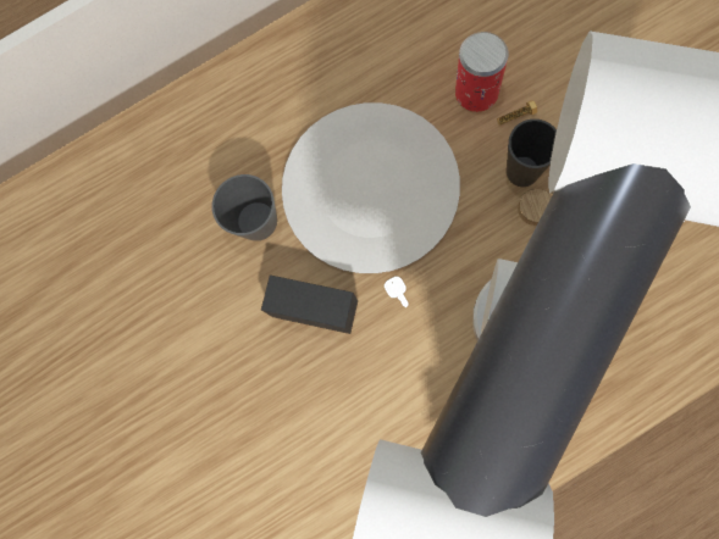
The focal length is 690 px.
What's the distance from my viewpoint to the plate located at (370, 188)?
102.6 cm
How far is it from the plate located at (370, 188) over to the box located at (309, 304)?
21.3 cm
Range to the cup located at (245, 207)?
103.7 cm
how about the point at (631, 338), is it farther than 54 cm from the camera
yes
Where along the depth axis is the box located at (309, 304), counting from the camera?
92.4 cm
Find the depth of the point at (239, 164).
105.6 cm
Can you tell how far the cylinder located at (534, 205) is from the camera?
98.2 cm
